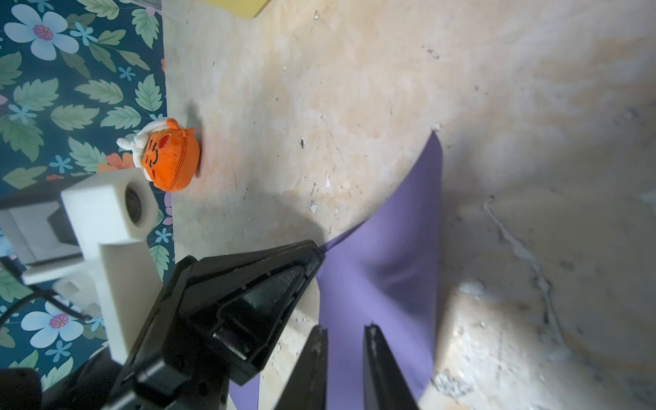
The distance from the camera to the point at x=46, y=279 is 11.8 centimetres.
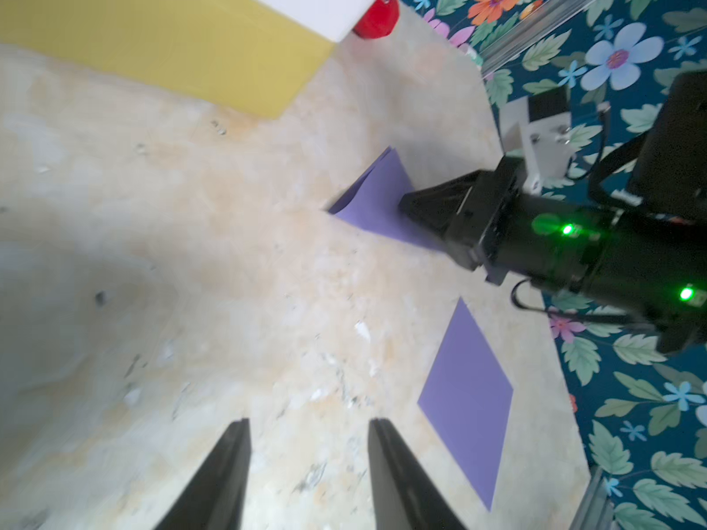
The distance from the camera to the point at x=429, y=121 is 42.3 centimetres.
